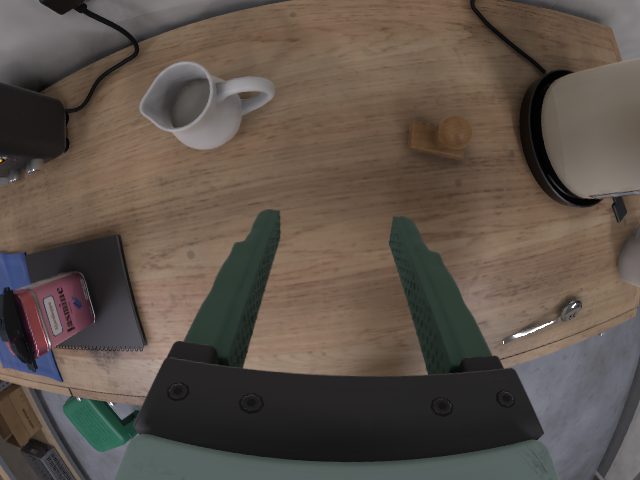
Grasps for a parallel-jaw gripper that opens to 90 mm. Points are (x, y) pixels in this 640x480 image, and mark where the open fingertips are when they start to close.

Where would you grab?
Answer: [[166, 140], [226, 74]]

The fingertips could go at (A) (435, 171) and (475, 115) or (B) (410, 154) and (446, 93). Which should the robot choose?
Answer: A

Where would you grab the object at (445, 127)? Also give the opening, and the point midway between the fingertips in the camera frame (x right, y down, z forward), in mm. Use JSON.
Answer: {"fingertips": [[435, 110], [459, 159]], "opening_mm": 52, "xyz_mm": [122, -100, 273]}

